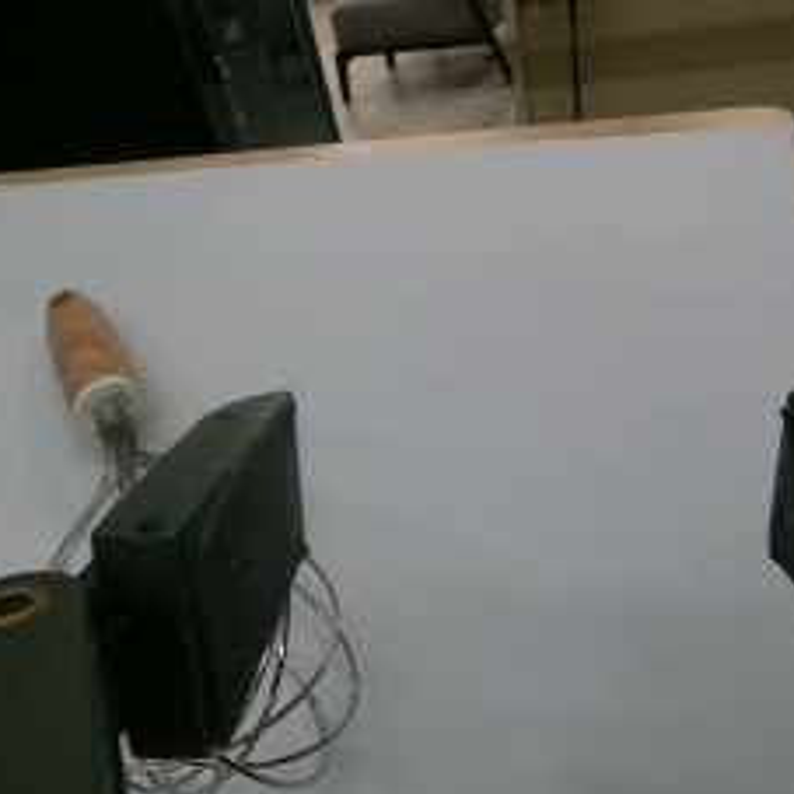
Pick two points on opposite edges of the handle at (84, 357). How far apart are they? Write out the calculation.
True size ≈ 2.0 cm
Opposite edges: (58, 366), (121, 345)
Apparent size = √((121 − 58)² + (366 − 345)²) = 66 px
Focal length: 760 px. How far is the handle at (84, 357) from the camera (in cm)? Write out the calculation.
Depth = focal length × true size / apparent size = 760 × 2.0 / 66 = 23.0 cm
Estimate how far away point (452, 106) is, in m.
3.20
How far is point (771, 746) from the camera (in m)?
0.13
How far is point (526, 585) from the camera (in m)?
0.17
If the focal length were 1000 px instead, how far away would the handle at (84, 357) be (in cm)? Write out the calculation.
Depth = focal length × true size / apparent size = 1000 × 2.0 / 66 = 30.3 cm
